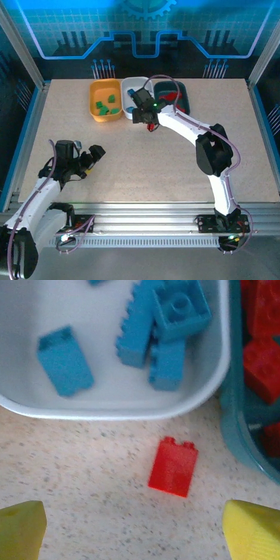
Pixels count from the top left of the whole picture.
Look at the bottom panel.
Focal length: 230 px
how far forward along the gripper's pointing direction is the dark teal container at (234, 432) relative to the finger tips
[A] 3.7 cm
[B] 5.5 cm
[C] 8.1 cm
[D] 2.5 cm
[B] 5.5 cm
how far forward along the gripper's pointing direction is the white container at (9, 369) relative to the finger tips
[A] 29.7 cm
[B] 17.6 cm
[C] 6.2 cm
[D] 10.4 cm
[D] 10.4 cm
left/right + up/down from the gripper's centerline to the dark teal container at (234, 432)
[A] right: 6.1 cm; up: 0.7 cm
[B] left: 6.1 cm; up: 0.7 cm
[A] right: 6.1 cm; up: 0.7 cm
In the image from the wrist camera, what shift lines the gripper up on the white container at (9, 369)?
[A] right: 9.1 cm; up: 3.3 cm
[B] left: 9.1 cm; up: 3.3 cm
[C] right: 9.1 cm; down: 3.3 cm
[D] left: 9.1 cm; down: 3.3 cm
[B] left: 9.1 cm; up: 3.3 cm
